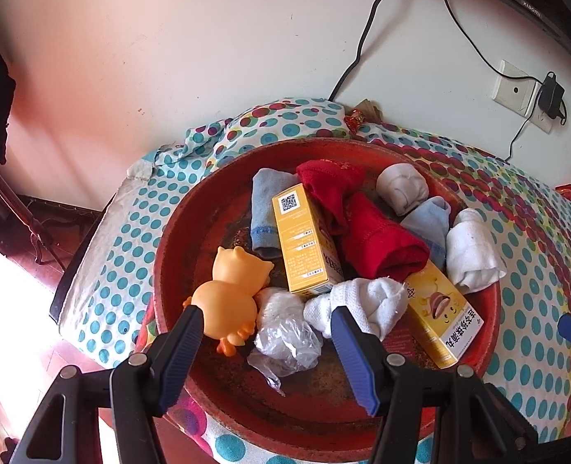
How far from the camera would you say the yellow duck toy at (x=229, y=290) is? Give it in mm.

176 mm

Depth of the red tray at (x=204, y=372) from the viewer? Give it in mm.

165 mm

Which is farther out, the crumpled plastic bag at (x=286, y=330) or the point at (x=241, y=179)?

The point at (x=241, y=179)

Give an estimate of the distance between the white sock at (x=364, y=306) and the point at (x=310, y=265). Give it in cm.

4.8 cm

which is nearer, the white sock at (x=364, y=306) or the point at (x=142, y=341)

The white sock at (x=364, y=306)

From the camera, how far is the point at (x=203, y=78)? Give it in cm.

41.3 cm

